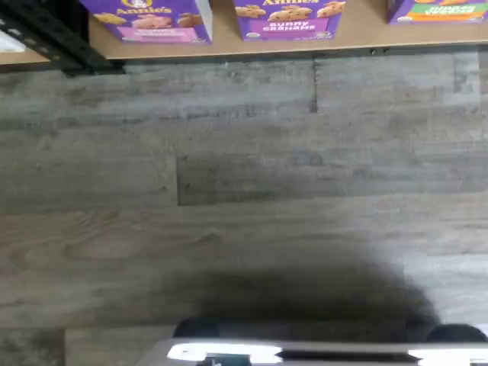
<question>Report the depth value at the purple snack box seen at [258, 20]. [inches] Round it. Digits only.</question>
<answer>24</answer>
